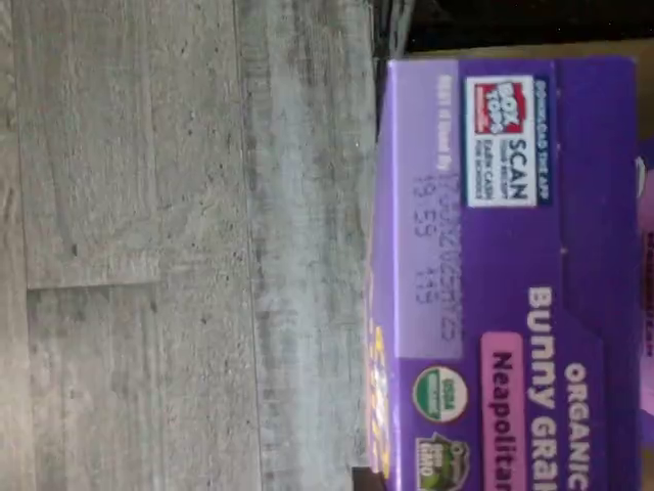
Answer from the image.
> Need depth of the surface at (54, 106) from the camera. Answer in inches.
15
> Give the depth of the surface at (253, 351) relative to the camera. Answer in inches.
15
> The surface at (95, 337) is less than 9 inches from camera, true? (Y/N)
N
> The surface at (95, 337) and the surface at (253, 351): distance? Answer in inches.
4
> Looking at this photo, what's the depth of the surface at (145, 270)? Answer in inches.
15
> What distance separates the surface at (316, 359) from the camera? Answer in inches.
15
